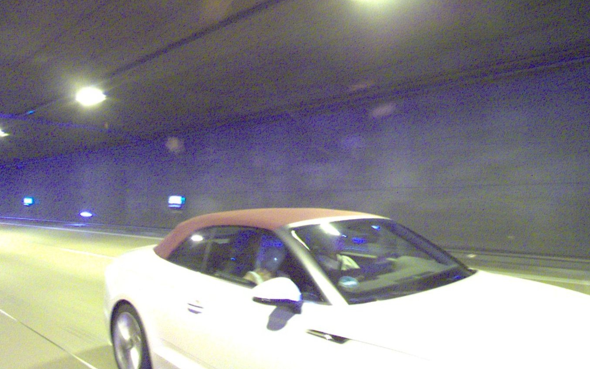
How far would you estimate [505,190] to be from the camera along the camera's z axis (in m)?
9.73

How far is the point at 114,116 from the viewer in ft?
59.7

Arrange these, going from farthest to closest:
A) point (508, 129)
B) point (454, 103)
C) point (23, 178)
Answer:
point (23, 178) → point (454, 103) → point (508, 129)

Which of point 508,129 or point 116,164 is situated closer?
point 508,129

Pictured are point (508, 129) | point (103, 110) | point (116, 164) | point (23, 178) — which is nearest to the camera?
point (508, 129)

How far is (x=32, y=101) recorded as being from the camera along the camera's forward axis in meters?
15.9

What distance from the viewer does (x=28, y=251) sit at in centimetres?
1392

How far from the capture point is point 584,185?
28.2ft

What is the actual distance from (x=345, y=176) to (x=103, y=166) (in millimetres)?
17319

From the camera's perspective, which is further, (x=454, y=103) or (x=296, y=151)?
(x=296, y=151)

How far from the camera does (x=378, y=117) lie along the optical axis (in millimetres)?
12415

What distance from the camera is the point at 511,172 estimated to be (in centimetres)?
968

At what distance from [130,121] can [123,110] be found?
6.98ft

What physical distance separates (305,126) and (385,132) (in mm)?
3162

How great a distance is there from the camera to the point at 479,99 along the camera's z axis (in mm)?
10304

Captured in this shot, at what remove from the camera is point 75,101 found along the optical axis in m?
15.7

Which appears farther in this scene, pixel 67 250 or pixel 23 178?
pixel 23 178

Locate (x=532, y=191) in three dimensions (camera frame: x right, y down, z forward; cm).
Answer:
(525, 15, 926)

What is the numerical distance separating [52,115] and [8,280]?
1144cm

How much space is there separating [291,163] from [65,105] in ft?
28.2

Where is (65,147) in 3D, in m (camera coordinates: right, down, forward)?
(-13.44, -2.14, 26.93)

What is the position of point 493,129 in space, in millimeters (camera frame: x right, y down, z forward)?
(4686, -1251, 9978)

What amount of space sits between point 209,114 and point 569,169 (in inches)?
483
